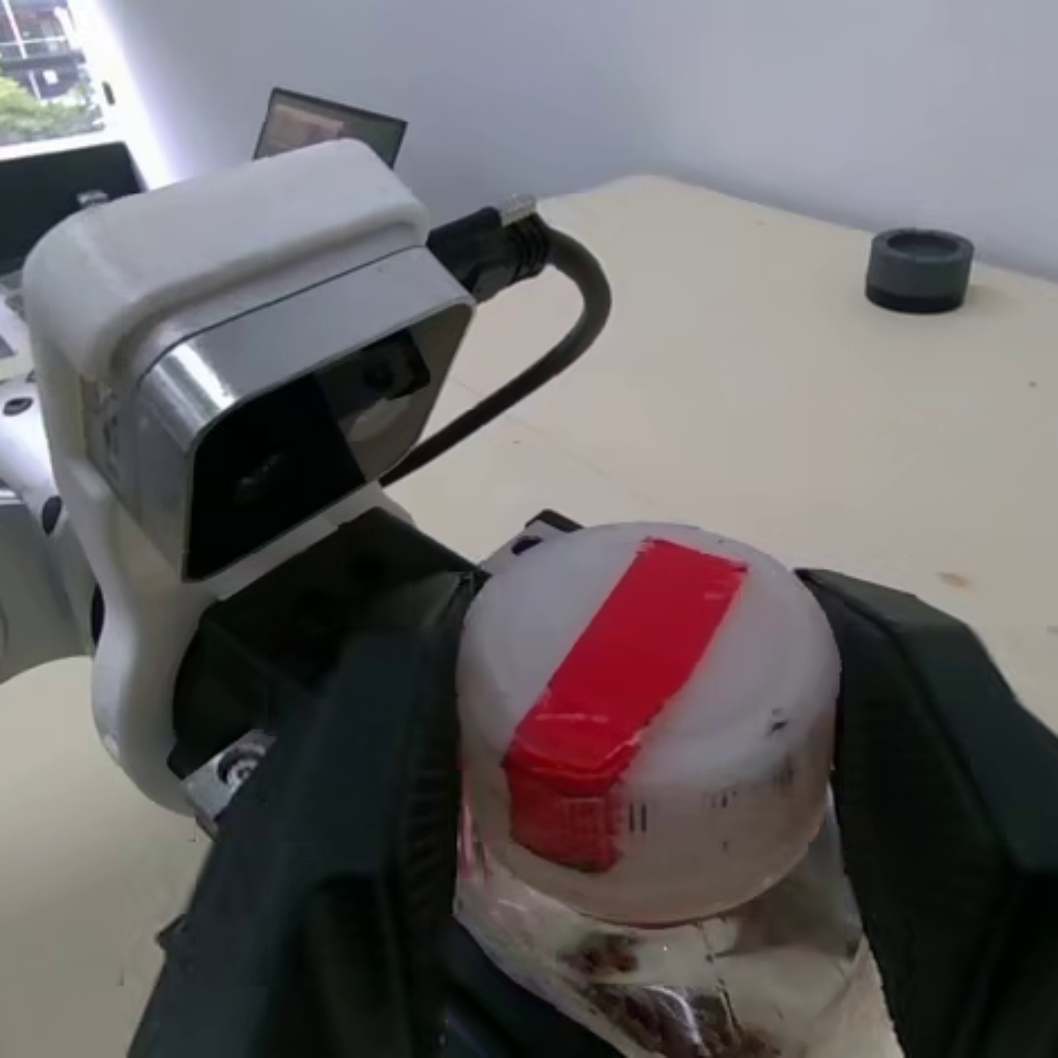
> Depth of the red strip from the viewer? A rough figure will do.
3 in
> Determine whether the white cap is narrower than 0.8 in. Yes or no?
No
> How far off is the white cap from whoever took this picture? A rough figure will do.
3 in
